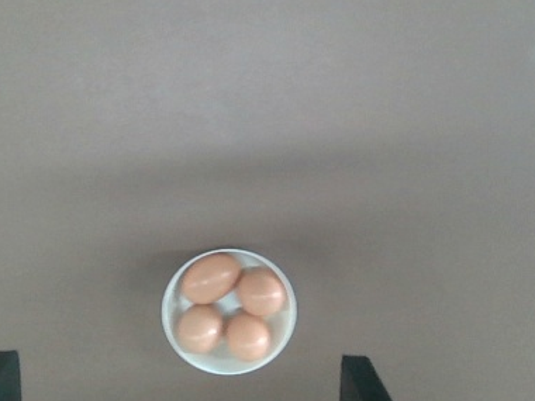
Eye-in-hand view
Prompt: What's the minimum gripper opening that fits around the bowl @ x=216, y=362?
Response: 12.3 cm wide.

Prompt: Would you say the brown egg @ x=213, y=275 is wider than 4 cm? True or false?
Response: true

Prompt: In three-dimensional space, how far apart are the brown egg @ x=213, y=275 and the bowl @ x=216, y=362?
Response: About 8.3 cm.

